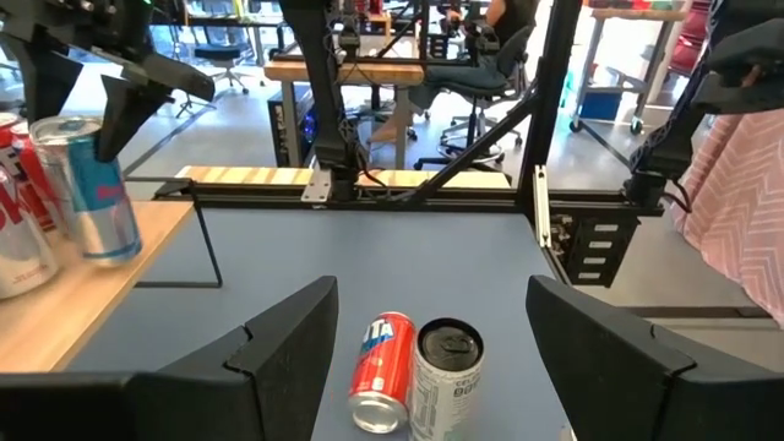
### Suppose the picture is spun 180°: on which side of the red soda can at [382, 373] does the Diet Coke can at [28, 262] land, right or left?
Right

### Seen from the wrist camera, if a straight sideways move brings the gripper against the Diet Coke can at [28, 262], which side of the Diet Coke can at [28, 262], right or left, stays untouched?
Left

### Sliding a ruler held flat across the picture from its top edge downward, which of the Diet Coke can at [28, 262] or the red soda can at [382, 373] does the ruler reach first?
The Diet Coke can

### If this image were rotated 180 degrees, which side of the gripper would the slim can at [86, 179] be on, right or left?
Right

